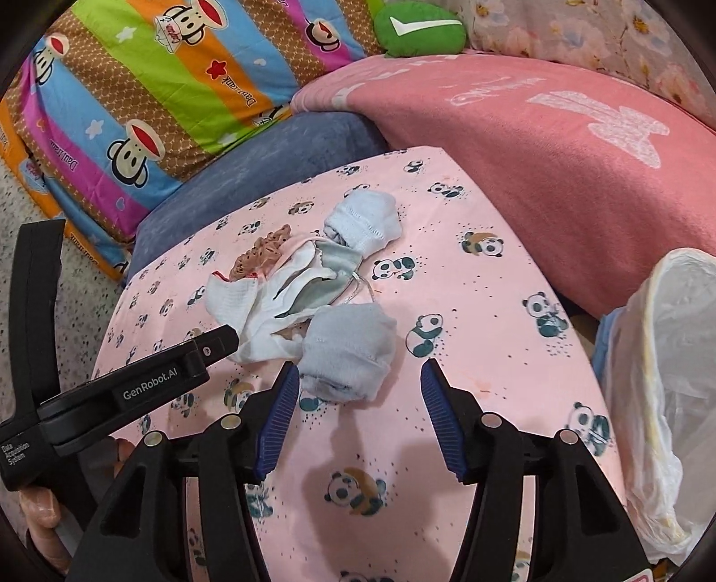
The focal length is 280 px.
Operator: What's the range from the camera to pixel 416,342 (millimetres)? Just the number.
Robot: 176
Operator: What's the depth to the face mask near 325,273 (millimetres)? Just the number.
Robot: 206
Operator: For the log: distance between pixel 379,363 and pixel 205,116 (millimetres)? Just the number.
Robot: 904
Operator: The face mask near 325,273 to the white glove near 254,308, how far (millimetres)? Just the number.
Robot: 65
